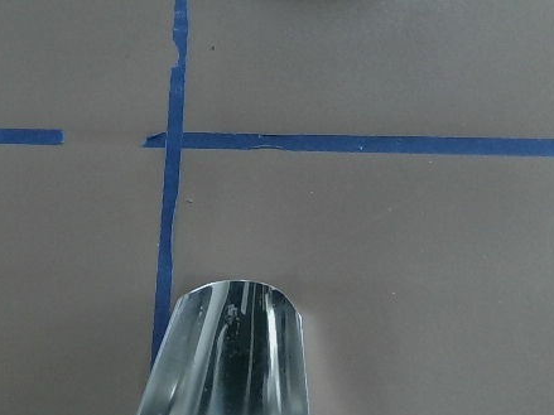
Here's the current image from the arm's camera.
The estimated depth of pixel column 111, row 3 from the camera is 37 centimeters.
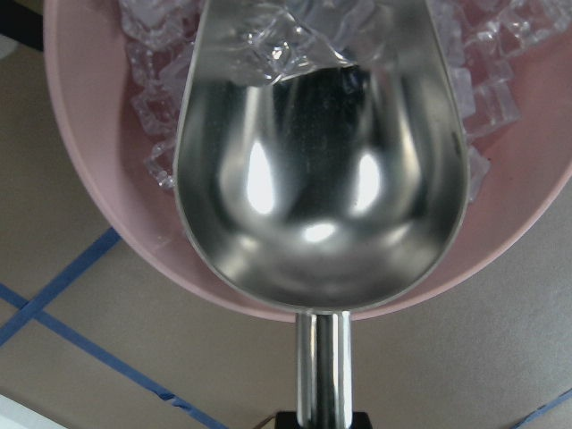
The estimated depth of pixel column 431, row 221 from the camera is 14 centimeters.
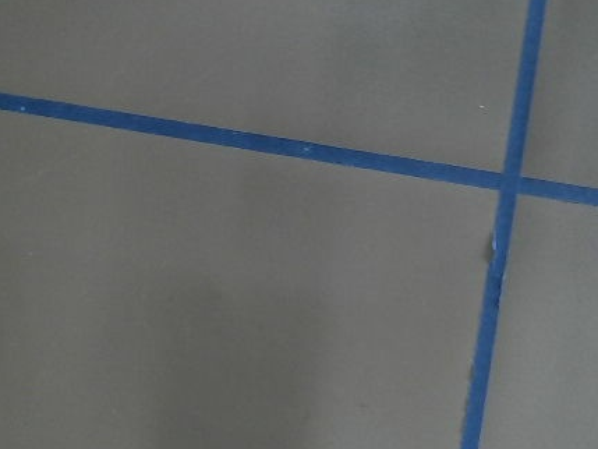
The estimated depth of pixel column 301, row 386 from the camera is 36 centimeters.
